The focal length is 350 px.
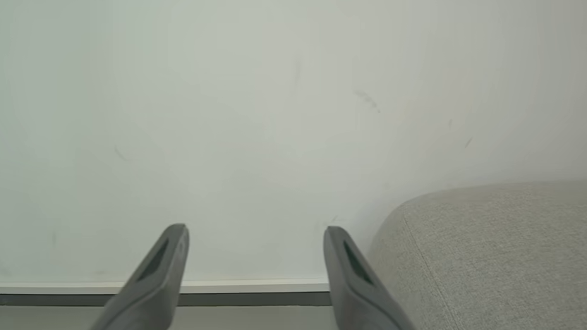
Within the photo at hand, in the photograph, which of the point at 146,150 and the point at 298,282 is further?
the point at 298,282

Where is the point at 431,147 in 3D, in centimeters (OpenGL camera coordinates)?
(22.1, 2.7, -58.7)

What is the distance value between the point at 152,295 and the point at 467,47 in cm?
56.6

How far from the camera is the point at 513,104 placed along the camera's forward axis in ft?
1.834

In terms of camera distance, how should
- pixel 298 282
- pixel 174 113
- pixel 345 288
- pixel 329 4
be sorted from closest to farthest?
pixel 345 288 → pixel 329 4 → pixel 174 113 → pixel 298 282

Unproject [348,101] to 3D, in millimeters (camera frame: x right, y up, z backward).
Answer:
(82, 95, -560)

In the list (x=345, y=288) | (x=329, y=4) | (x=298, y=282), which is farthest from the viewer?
(x=298, y=282)

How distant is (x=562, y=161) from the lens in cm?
59.3

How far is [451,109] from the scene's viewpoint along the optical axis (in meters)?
0.564

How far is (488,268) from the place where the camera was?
0.322 meters

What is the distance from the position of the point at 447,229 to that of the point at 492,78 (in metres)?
0.277

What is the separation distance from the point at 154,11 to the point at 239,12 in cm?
12.4

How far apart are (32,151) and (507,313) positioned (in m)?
0.734

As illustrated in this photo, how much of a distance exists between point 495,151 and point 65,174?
74.8 centimetres

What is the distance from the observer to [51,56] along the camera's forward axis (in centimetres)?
53.3

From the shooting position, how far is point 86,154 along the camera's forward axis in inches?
23.37

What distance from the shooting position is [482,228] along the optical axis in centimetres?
37.1

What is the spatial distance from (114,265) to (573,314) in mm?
745

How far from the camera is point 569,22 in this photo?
0.516 m

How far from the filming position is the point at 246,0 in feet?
1.669

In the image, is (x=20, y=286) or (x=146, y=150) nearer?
(x=146, y=150)

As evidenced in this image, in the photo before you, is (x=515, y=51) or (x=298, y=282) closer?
(x=515, y=51)

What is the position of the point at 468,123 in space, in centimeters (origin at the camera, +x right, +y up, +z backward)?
(27.0, 6.2, -57.1)
